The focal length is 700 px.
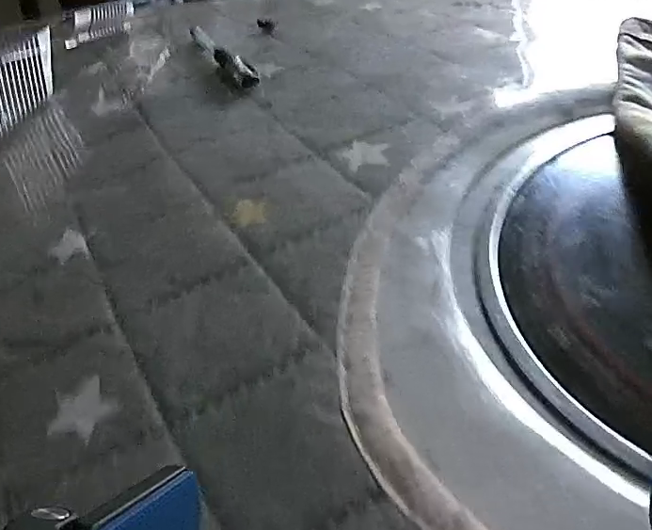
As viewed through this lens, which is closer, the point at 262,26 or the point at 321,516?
the point at 321,516

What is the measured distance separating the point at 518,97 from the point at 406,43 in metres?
0.11

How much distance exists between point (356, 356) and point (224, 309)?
0.05 meters

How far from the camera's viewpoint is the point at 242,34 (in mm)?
487

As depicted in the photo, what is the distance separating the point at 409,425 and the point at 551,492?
0.04 meters

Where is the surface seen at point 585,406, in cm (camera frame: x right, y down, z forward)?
(7.0, 3.8, 17.8)

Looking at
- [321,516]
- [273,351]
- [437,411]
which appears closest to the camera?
[321,516]

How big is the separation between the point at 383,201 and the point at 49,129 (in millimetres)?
237

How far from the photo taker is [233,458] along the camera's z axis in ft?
0.58

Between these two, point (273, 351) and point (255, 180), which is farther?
point (255, 180)

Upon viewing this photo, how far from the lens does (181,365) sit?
0.693 ft

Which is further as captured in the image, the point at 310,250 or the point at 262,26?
the point at 262,26

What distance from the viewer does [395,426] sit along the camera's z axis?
18.1 cm

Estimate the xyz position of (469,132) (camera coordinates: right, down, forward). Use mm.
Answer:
(65, -61, 311)

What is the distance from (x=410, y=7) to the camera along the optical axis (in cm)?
49.1

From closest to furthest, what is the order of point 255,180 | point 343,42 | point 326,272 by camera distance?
point 326,272 → point 255,180 → point 343,42

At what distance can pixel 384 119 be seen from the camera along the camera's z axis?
33.2cm

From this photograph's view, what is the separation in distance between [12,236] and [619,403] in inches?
10.17

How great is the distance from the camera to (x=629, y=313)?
0.20 meters

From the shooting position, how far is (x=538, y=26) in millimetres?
429

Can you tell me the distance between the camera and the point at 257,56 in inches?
17.33

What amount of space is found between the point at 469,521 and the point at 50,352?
0.494ft

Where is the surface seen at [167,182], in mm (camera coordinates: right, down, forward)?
(-72, -38, 311)
